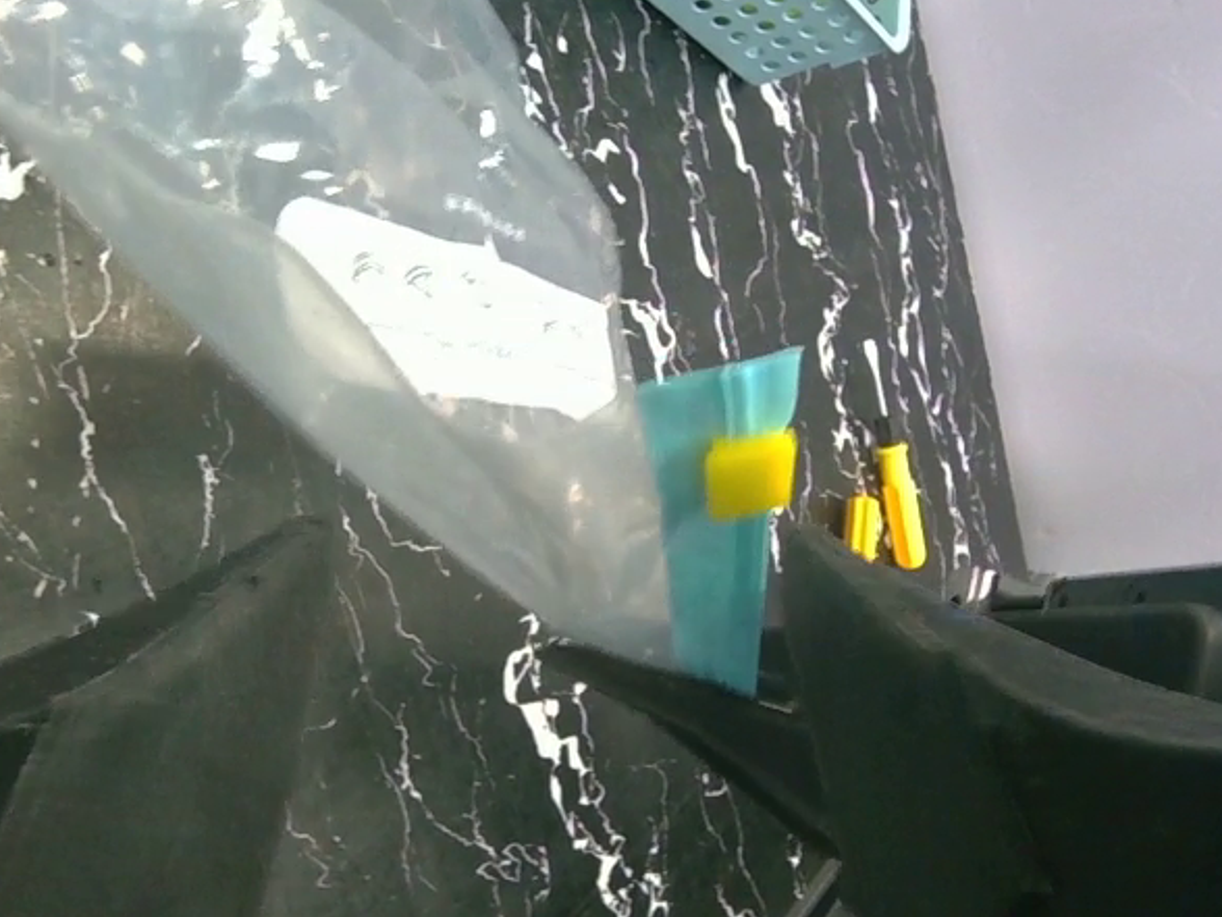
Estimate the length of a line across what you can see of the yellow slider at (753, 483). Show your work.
Real span ≈ 1.3 cm
Edges: (746, 435), (758, 513)
Span in the image = √((758 − 746)² + (513 − 435)²) = 79 px
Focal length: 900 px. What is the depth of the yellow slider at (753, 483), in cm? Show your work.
Distance from the camera = focal length × real span / span in the image = 900 × 1.3 / 79 = 14.8 cm
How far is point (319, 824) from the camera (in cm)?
28.6
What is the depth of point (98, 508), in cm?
24.6
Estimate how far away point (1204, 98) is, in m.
0.61
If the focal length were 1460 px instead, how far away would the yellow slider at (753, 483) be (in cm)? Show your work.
Distance from the camera = focal length × real span / span in the image = 1460 × 1.3 / 79 = 24.0 cm
